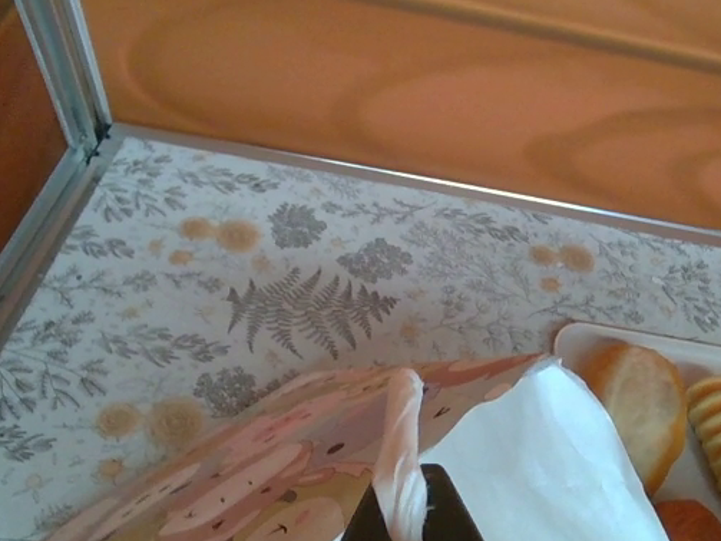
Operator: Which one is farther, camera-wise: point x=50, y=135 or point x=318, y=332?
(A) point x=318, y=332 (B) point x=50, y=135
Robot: (B)
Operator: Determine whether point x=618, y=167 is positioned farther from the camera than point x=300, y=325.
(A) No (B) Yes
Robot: (B)
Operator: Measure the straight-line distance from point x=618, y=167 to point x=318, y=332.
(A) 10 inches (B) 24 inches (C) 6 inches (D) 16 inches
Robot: (D)
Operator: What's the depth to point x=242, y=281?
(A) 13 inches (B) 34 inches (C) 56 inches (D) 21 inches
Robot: (D)
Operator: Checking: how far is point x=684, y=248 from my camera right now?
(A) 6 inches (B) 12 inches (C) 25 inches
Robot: (C)
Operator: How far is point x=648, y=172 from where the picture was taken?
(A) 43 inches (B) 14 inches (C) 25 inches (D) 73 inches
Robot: (C)
